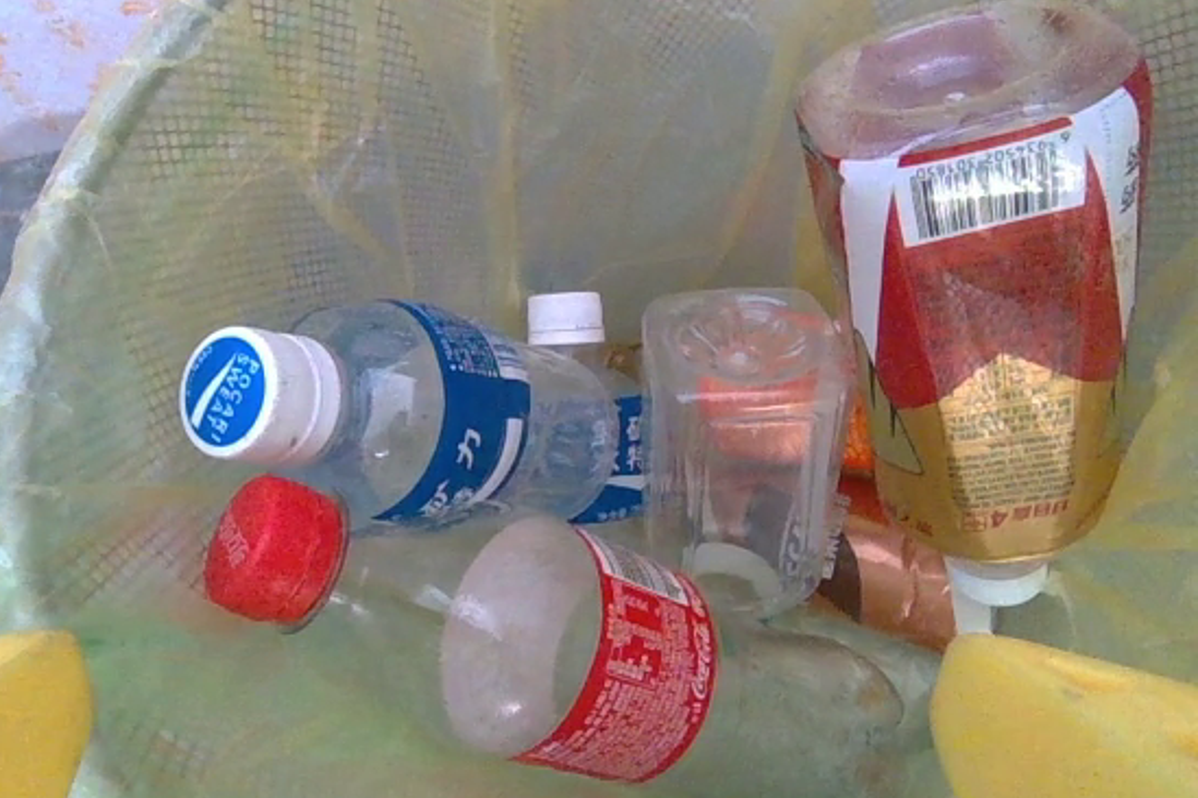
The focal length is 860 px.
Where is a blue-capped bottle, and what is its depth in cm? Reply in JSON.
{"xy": [380, 421], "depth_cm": 20.4}
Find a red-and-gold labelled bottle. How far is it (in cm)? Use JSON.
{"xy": [980, 273], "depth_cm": 18.7}
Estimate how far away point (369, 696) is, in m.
0.195
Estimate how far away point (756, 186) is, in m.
0.305
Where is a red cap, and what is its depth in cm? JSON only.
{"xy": [276, 543], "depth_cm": 18.1}
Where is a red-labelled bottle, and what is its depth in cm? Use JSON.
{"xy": [588, 655], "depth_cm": 20.6}
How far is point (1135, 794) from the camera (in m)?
0.066
